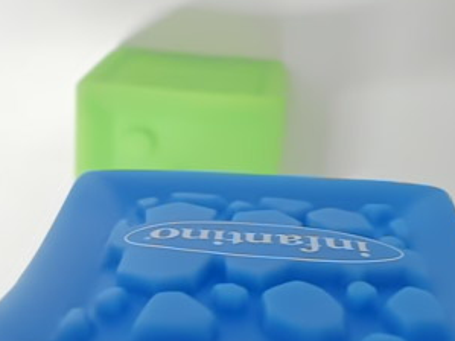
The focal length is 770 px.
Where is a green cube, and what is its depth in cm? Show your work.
Pixel: (155, 110)
Endpoints: (78, 110), (285, 110)
Size in pixels = 285 - 78 = 207 px
Physical size ≈ 5.3 cm
Depth = focal length · physical size / size in pixels = 770 · 5.3 / 207 = 19.7 cm
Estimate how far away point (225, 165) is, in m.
0.203
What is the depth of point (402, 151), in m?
0.253
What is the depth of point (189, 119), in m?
0.198
